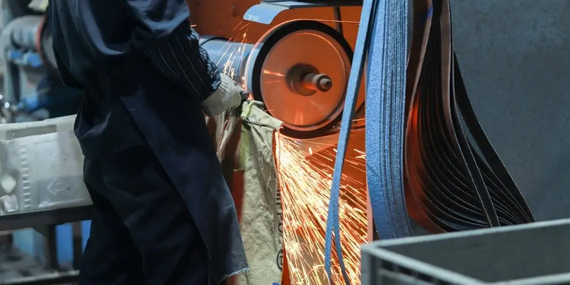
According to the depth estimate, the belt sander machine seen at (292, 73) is 2.9 m from the camera.
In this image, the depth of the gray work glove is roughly 2.7 m.
